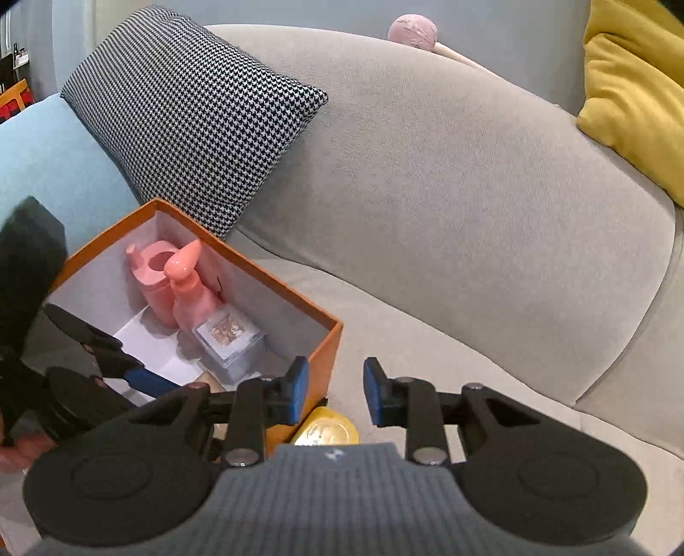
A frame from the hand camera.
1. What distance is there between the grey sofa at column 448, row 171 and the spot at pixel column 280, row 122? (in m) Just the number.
0.202
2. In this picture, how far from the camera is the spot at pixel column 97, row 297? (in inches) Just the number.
10.6
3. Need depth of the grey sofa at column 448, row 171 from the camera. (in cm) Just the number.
30.4
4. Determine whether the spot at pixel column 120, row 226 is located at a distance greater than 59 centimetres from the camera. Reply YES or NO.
NO
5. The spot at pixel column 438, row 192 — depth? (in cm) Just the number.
32.2
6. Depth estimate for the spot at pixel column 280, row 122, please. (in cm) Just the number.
33.8
